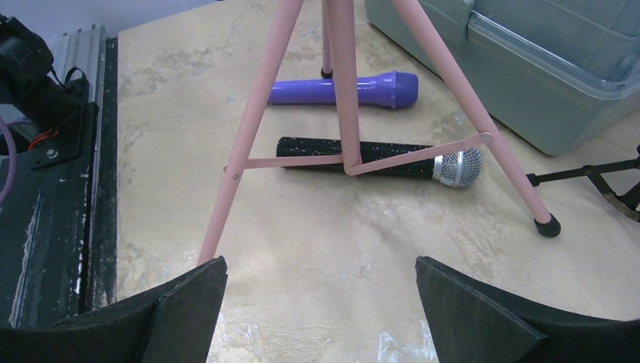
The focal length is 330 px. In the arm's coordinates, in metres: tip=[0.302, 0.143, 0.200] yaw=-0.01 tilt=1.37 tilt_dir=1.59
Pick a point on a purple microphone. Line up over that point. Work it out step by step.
Purple microphone: at (387, 90)
Going straight down, the gripper lands at: (344, 346)
Error right in the picture ≈ 0.071 m
Error up in the picture ≈ 0.297 m
Picture right, in the arm's axes = (cos(yaw), sin(yaw)) = (cos(-0.01), sin(-0.01)) = (1.000, -0.010)
Picture up, in the arm's axes = (-sin(yaw), cos(yaw)) = (0.010, 1.000)
Move = error right * picture right + error up * picture up = 0.071 * (1.000, -0.010) + 0.297 * (0.010, 1.000) = (0.074, 0.296) m
Goal = tip + move = (0.302, 0.143) + (0.074, 0.296) = (0.376, 0.439) m
Distance to move = sqrt(0.074^2 + 0.296^2) = 0.305 m
Lined up before the move (within 0.02 m)? 0.305 >= 0.02, so no
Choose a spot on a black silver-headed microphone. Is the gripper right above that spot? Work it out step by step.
Black silver-headed microphone: at (452, 169)
Going straight down, the gripper lands at: (344, 346)
Error right in the picture ≈ 0.123 m
Error up in the picture ≈ 0.161 m
Picture right, in the arm's axes = (cos(yaw), sin(yaw)) = (cos(-0.01), sin(-0.01)) = (1.000, -0.010)
Picture up, in the arm's axes = (-sin(yaw), cos(yaw)) = (0.010, 1.000)
Move = error right * picture right + error up * picture up = 0.123 * (1.000, -0.010) + 0.161 * (0.010, 1.000) = (0.125, 0.160) m
Goal = tip + move = (0.302, 0.143) + (0.125, 0.160) = (0.427, 0.303) m
Distance to move = sqrt(0.125^2 + 0.160^2) = 0.203 m
Lined up (within 0.02 m)? 0.203 >= 0.02, so no
